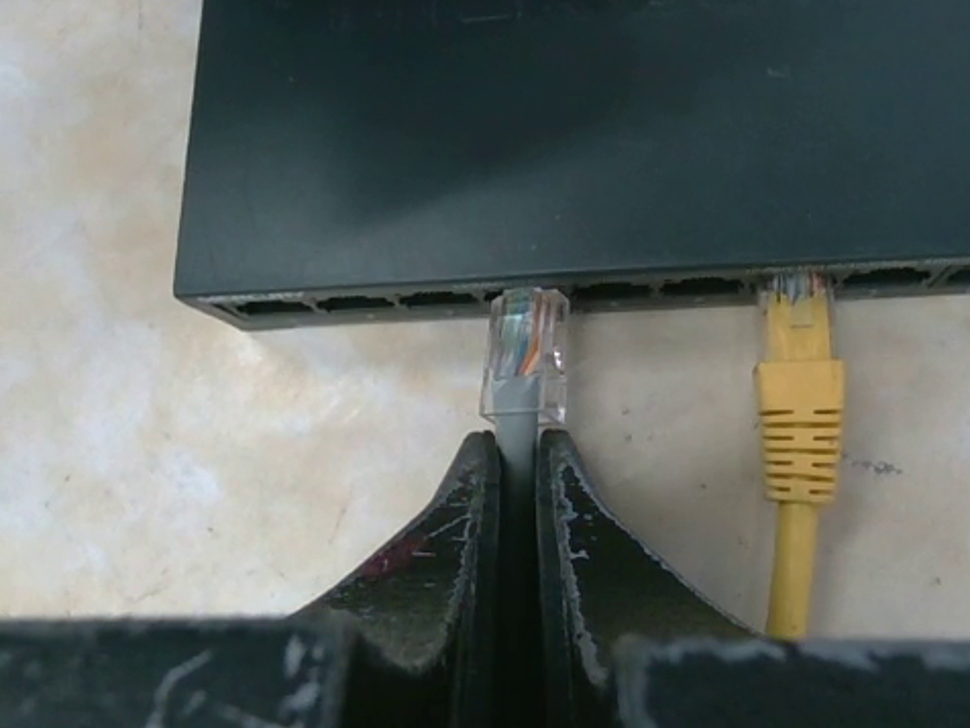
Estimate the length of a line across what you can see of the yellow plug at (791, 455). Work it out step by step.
Real size ≈ 1.1 cm
Edges: (763, 455), (838, 455)
Size in pixels = 838 - 763 = 75 px
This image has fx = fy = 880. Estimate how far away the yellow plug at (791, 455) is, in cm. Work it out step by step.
Depth = focal length × real size / size in pixels = 880 × 1.1 / 75 = 12.9 cm
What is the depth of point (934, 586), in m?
0.140
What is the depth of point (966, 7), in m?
0.135
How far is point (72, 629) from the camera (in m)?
0.034
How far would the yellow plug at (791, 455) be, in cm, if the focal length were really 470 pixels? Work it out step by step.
Depth = focal length × real size / size in pixels = 470 × 1.1 / 75 = 6.9 cm
